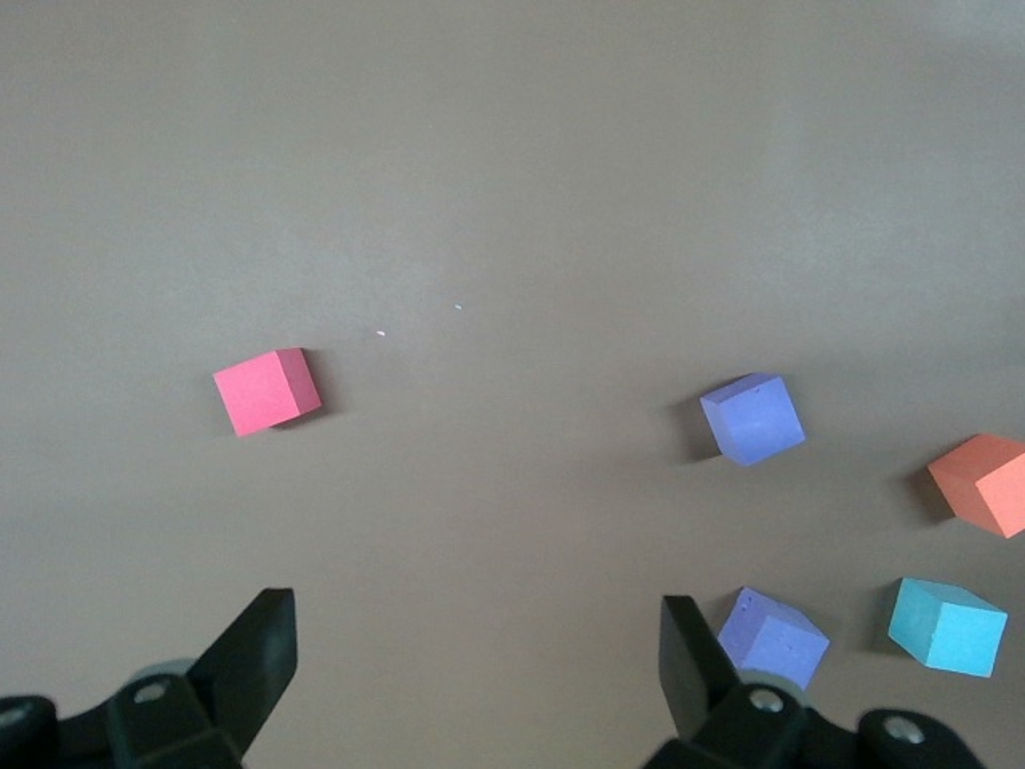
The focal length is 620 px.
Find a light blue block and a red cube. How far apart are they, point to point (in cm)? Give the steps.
Light blue block: at (947, 625), depth ≈ 54.5 cm
Red cube: at (268, 393), depth ≈ 52.8 cm
Gap in the image plane ≈ 62.9 cm
Depth gap = 54.5 − 52.8 = 1.7 cm
Straight-line distance = √(gap in the image plane² + depth gap²) = √(62.9² + 1.7²) = 62.9 cm
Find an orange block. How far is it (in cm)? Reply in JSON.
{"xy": [982, 484], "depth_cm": 52.8}
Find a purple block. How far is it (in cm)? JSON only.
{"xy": [774, 638], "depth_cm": 54.8}
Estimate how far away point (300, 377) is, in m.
0.560
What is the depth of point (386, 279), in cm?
57.7
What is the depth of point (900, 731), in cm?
9.5
